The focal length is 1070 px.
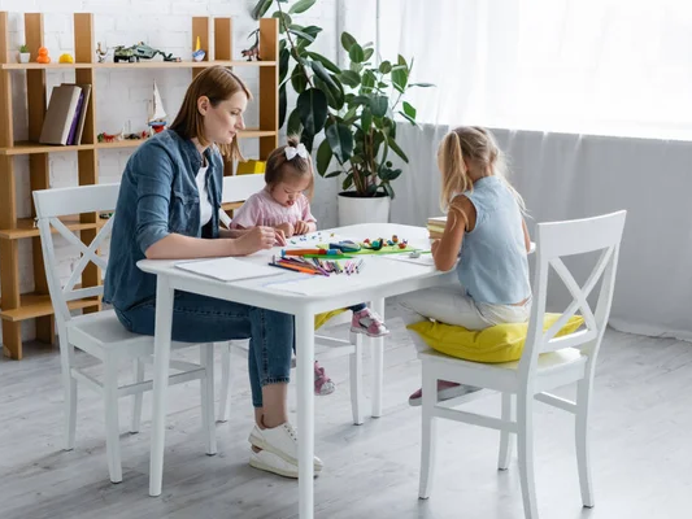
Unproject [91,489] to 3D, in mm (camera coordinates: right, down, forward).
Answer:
(-685, 620, 2890)

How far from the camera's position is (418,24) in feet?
17.5

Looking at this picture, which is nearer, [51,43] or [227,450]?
[227,450]

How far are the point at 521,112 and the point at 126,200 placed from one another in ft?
8.54

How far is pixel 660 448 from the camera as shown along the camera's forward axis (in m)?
3.25

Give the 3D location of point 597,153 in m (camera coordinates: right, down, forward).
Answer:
(1.12, -0.47, 4.76)

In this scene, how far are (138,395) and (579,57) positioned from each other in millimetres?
2607

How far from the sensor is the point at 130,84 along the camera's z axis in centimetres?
464

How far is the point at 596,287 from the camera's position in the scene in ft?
15.9

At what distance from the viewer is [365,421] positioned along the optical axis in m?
3.46

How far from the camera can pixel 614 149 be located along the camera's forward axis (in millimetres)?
4704

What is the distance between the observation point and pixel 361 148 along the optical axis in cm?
533

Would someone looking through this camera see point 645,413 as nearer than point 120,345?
No

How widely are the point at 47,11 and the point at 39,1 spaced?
5cm

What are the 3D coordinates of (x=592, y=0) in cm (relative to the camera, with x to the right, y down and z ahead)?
(107, -113, 468)

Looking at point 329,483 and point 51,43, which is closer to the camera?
point 329,483

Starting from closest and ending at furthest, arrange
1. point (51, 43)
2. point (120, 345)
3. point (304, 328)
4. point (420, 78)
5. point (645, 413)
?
point (304, 328), point (120, 345), point (645, 413), point (51, 43), point (420, 78)

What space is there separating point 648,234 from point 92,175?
237 centimetres

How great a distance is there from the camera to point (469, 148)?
108 inches

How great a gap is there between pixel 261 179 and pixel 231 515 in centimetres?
131

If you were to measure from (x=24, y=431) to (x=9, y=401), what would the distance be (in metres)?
0.34

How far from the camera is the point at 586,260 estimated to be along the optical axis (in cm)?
492

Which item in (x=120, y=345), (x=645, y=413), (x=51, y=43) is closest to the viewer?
(x=120, y=345)
